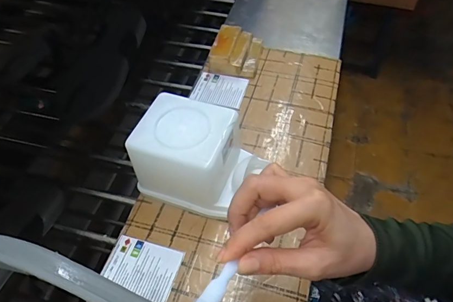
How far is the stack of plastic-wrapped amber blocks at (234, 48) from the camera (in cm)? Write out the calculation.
Endpoints: (240, 27), (226, 75)
Actual span ≈ 8.9 cm
Apparent span = √((240 - 226)² + (75 - 27)²) = 50 px
Focal length ≈ 360 px
Distance = focal length · actual span / apparent span = 360 · 8.9 / 50 = 64.1 cm
